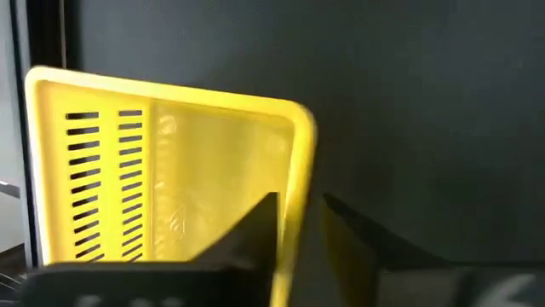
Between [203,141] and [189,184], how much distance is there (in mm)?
29

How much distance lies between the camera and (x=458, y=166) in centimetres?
12.4

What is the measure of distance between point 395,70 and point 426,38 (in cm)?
1.7

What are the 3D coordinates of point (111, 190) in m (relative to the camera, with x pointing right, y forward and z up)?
(-0.084, 0.140, -0.018)

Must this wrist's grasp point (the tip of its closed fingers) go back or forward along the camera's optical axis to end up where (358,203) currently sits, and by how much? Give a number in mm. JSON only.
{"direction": "forward", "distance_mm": 32}

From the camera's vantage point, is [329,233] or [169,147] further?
[169,147]

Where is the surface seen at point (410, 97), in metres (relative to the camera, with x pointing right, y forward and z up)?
(0.061, 0.124, 0.026)

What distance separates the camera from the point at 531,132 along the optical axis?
114mm

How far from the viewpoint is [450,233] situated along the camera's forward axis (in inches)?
5.16

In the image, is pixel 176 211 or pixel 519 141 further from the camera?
pixel 176 211

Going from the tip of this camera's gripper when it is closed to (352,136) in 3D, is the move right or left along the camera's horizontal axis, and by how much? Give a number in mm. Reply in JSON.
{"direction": "right", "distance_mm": 28}

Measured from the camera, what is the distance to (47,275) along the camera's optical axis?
0.04 meters

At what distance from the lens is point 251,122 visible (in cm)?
14.4

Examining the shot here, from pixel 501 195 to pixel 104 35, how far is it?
0.747 feet

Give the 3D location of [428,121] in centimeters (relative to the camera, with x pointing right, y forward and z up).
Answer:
(7.0, 12.4, 1.6)

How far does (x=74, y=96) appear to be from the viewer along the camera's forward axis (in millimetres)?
116

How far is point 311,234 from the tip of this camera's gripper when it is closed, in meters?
0.05

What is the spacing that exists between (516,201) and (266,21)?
0.465ft

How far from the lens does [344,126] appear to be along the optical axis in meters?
0.14

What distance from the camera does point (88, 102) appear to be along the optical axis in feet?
0.40

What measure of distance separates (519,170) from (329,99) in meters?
0.09

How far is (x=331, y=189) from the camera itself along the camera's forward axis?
0.14 metres

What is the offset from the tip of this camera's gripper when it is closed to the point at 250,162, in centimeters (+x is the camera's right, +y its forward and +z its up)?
(-2.3, 3.9, 1.6)

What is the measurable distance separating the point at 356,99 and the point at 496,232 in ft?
0.29
